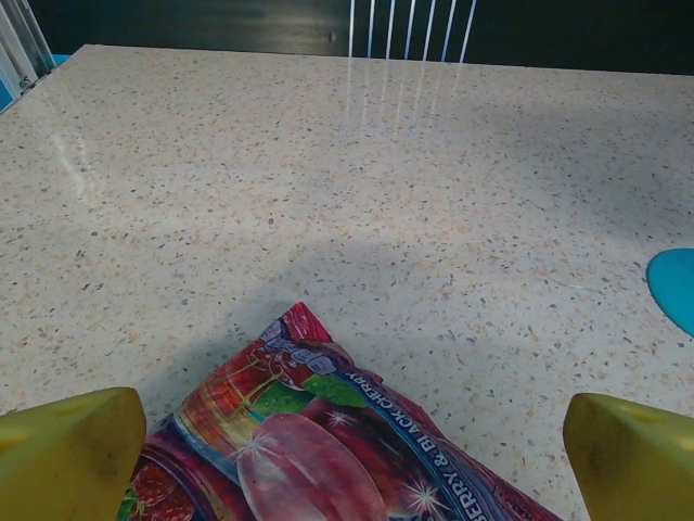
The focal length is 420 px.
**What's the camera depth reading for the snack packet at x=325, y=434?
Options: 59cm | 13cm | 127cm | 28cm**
13cm

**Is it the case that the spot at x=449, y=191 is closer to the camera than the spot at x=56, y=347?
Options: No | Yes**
No

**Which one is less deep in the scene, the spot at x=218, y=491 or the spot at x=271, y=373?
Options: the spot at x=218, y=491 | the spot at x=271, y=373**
the spot at x=218, y=491

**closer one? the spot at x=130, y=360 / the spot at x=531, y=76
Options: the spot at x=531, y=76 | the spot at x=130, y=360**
the spot at x=130, y=360

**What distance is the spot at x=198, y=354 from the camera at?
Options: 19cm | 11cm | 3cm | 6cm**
19cm

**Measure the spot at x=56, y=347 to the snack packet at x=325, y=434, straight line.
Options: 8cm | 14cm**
14cm

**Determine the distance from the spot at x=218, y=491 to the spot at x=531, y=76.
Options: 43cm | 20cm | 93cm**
43cm

